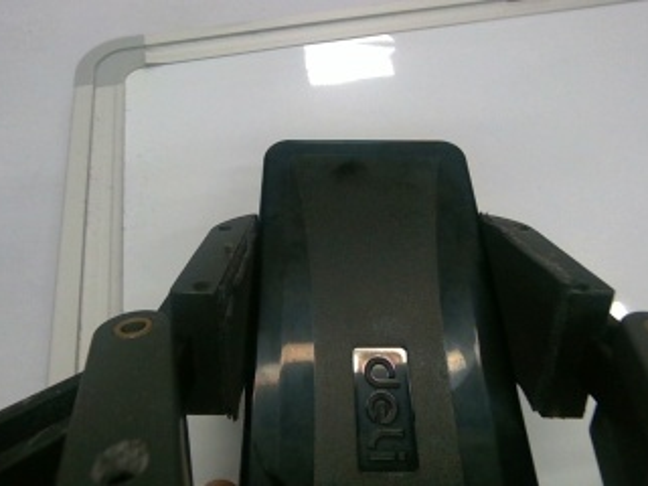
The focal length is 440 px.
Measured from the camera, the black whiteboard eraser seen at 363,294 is 8.3 cm away.
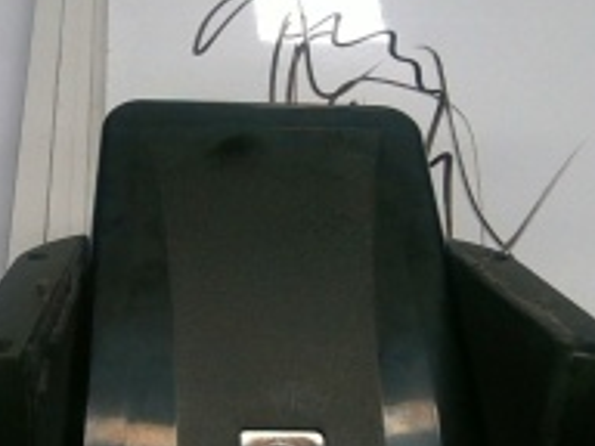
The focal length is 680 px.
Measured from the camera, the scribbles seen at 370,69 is 16.7 cm away.
